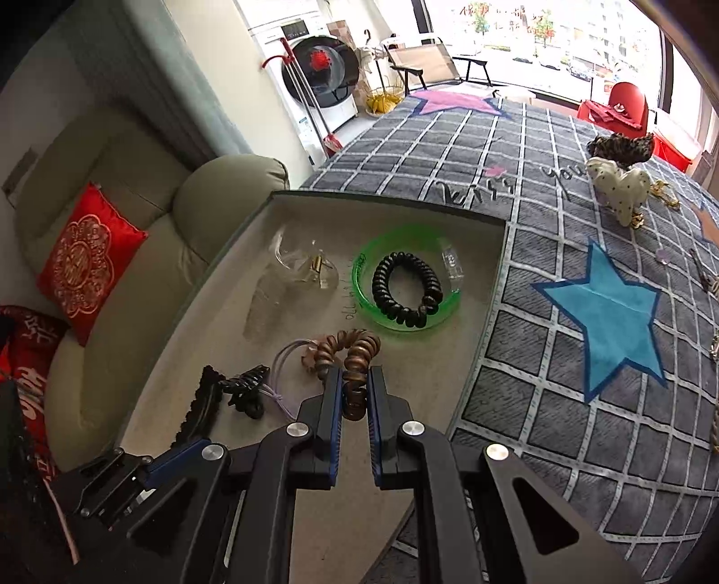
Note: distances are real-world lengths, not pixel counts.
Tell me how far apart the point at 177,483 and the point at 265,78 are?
3.920ft

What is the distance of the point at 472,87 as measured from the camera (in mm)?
1051

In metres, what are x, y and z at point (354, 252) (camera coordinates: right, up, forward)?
(0.002, 0.042, 0.210)

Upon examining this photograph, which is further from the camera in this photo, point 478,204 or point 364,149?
point 364,149

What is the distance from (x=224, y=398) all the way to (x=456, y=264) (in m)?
0.184

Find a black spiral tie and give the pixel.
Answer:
(407, 290)

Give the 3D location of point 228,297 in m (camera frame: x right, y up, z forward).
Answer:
(-0.110, 0.009, 0.229)

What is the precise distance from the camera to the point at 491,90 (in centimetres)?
100.0

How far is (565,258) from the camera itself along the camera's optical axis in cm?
16.3

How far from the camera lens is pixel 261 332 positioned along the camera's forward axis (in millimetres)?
200

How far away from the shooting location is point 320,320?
7.49 inches

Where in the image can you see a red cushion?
[85, 265]

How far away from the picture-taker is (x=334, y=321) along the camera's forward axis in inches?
7.35

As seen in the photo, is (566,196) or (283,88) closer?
(566,196)

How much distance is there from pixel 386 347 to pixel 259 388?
3.36 inches

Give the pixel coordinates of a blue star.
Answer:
[616, 315]

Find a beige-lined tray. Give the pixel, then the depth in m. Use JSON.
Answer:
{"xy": [450, 225], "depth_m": 0.175}

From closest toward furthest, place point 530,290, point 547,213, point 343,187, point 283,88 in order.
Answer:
point 530,290
point 547,213
point 343,187
point 283,88

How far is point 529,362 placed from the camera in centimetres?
13.9

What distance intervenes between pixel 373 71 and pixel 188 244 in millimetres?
1820

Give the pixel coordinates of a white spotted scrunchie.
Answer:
[623,187]

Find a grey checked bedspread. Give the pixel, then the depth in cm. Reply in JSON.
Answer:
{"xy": [562, 360], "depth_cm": 13.2}

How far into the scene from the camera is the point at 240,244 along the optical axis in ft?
0.760
